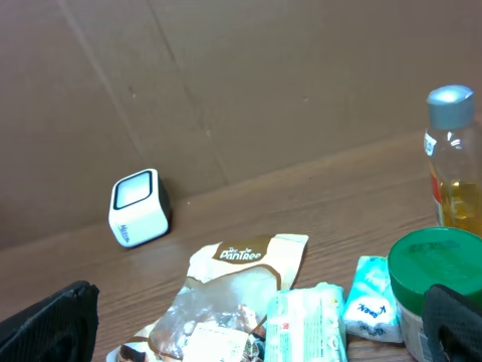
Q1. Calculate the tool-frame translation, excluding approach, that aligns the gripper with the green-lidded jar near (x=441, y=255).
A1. 0.11 metres right, 0.06 metres down.

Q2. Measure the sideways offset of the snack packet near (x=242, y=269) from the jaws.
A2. 0.03 metres left.

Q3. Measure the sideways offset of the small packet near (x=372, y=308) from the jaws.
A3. 0.08 metres right.

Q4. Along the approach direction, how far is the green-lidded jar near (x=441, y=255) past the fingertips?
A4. 0.10 metres.

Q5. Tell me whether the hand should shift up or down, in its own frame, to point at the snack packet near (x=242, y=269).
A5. Down.

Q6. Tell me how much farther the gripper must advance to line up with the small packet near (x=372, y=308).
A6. 0.12 metres.

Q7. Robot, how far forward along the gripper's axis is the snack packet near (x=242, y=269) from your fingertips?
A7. 0.22 metres.

